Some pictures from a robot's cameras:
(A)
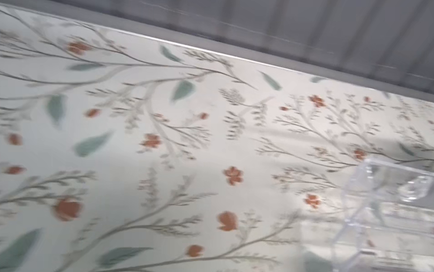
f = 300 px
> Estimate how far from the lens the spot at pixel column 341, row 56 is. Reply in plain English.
Roughly 40.7 cm from the viewpoint.
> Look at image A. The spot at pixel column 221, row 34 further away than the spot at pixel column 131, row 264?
Yep
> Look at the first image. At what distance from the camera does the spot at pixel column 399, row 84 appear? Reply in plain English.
43.9 cm or so.
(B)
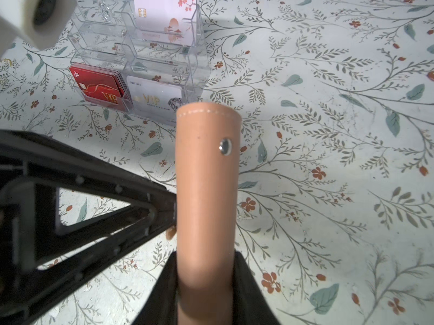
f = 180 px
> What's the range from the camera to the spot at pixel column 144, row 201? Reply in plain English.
The depth is 9.1 cm.
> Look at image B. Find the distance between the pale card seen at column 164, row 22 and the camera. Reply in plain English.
I'd say 22.1 cm.
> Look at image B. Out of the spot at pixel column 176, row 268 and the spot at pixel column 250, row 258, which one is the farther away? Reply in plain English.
The spot at pixel column 250, row 258 sits farther back.
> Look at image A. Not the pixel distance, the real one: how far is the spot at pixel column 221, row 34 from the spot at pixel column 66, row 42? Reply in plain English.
~16.2 cm
